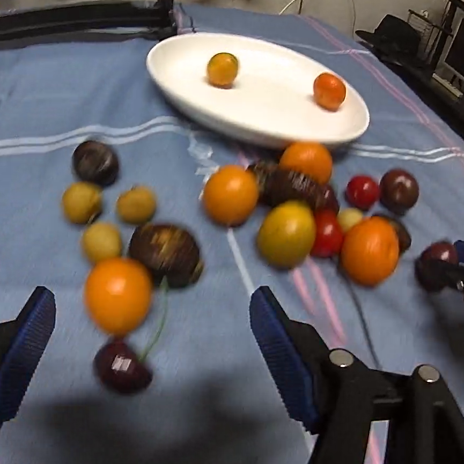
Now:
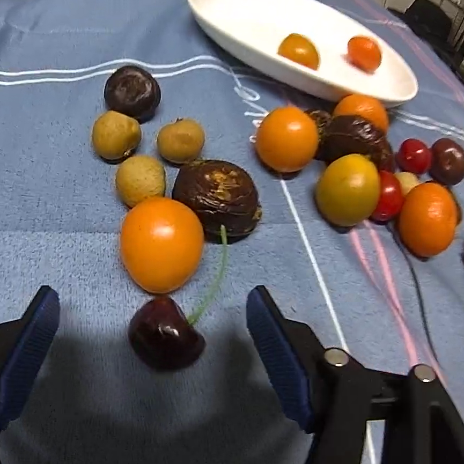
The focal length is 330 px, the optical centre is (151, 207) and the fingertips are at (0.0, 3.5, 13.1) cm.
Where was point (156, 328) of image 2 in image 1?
[110, 365]
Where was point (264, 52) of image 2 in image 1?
[213, 113]
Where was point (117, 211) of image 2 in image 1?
[84, 268]
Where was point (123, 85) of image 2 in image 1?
[86, 157]
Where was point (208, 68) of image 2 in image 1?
[165, 130]
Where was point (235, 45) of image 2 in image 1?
[189, 107]
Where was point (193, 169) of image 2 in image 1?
[143, 232]
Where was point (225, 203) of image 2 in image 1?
[168, 261]
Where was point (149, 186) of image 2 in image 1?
[107, 250]
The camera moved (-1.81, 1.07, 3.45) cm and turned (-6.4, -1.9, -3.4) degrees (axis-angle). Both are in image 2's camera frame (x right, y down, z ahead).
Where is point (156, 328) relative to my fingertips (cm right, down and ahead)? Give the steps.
In image 1: (110, 365)
Lens distortion: too large to triangulate
Estimated depth ≈ 10.9 cm
Right of the camera ≈ 0.2 cm
Down from the camera ≈ 4.2 cm
From the fingertips = (right, down, depth) - fingertips = (0.2, 4.2, 10.9) - (0.0, 3.5, 13.1) = (0.2, 0.7, -2.2) cm
Between the fingers? yes
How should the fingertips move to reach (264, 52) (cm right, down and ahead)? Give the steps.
In image 1: (213, 113)
Lens distortion: too large to triangulate
Estimated depth ≈ 20.7 cm
Right of the camera ≈ 8.0 cm
Down from the camera ≈ -11.1 cm
From the fingertips = (right, down, depth) - fingertips = (8.0, -11.1, 20.7) - (0.0, 3.5, 13.1) = (8.0, -14.6, 7.6) cm
Between the fingers? no
